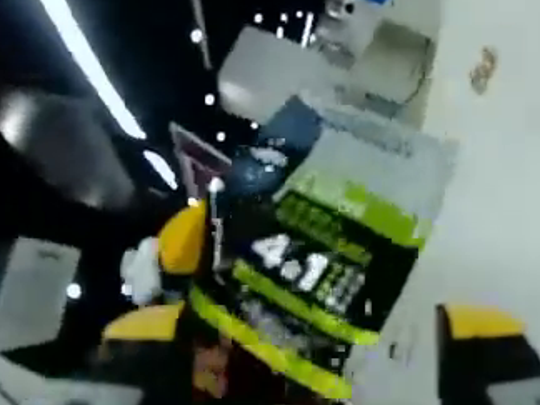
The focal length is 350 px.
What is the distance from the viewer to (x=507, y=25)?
305 millimetres

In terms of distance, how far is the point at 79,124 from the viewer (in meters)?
0.554

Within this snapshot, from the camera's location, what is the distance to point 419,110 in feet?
10.232

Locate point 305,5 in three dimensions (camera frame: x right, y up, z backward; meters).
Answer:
(0.541, 3.298, -5.195)

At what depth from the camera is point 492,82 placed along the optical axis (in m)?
0.323

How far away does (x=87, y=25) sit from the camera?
2.298 metres

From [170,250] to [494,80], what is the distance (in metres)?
0.370

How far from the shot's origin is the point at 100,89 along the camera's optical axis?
238.6 centimetres

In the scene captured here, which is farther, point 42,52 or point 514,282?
point 42,52

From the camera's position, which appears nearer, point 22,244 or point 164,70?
point 22,244

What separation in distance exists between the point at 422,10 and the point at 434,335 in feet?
9.337

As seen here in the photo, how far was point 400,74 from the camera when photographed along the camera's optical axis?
338.3cm

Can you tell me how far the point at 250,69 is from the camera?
4.612m

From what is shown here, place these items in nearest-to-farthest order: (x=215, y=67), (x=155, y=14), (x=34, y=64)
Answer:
(x=34, y=64) < (x=155, y=14) < (x=215, y=67)

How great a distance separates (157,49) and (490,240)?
3817 mm

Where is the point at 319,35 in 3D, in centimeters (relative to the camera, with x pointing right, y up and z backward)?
(74.2, 263.3, -504.6)

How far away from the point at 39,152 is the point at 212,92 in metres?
4.638

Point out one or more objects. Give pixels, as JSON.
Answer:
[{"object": "standing sign", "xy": [337, 242]}]
